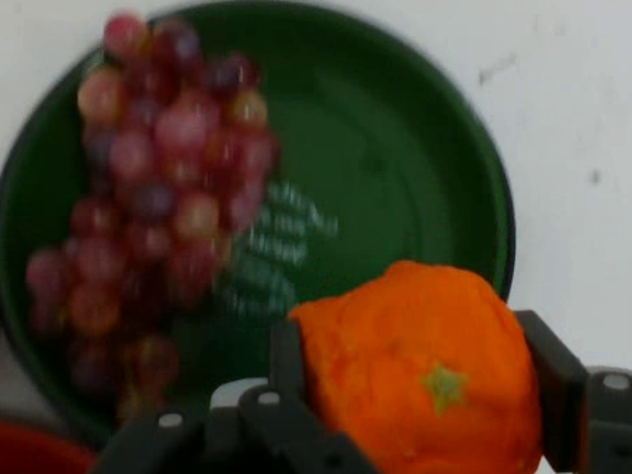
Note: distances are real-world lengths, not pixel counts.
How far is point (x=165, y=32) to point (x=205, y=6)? about 25 mm
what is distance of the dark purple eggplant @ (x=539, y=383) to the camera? not in frame
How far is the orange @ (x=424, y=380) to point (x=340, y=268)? about 193 mm
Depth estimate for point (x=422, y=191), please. about 365 mm
